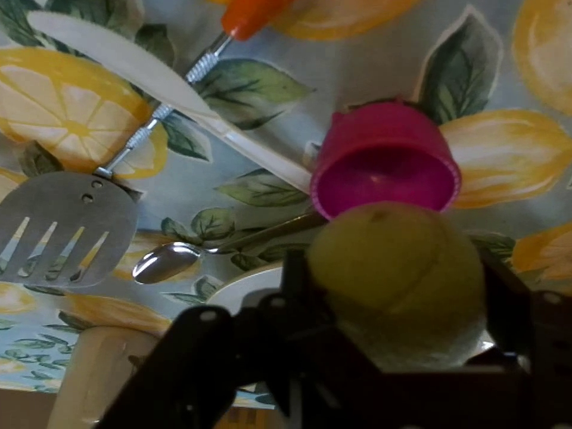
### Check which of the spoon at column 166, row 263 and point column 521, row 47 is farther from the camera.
the spoon at column 166, row 263

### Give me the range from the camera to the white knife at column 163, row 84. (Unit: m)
roughly 0.168 metres

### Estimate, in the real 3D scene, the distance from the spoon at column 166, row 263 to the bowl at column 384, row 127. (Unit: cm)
roughly 17.5 centimetres

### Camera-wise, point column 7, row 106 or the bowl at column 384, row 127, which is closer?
the bowl at column 384, row 127

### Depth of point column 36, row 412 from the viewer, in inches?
roughly 49.1 inches

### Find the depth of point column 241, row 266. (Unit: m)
roughly 0.302 metres

